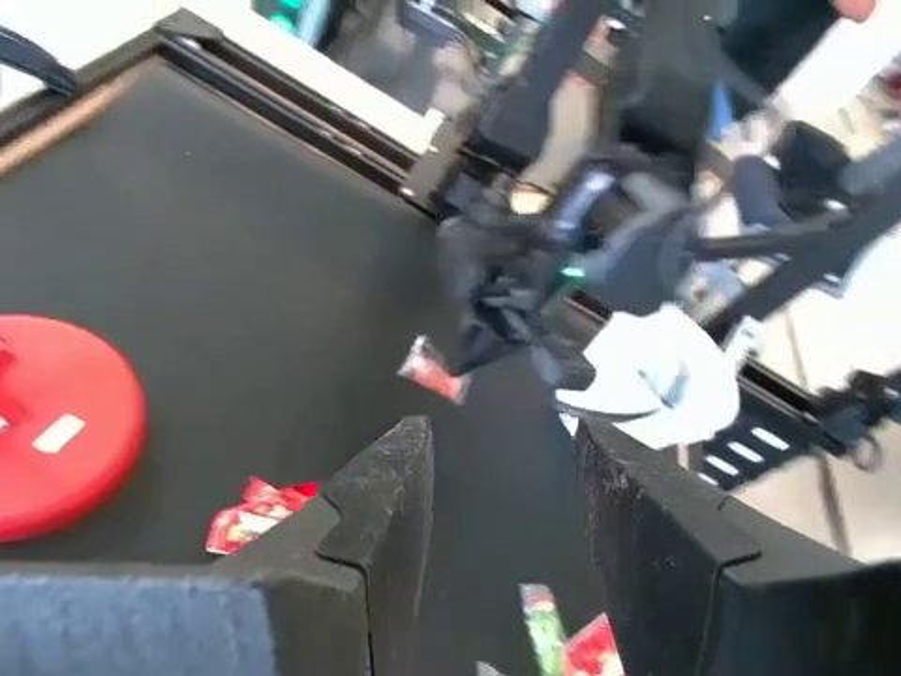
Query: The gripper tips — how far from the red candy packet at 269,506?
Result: 35.2 cm in a straight line.
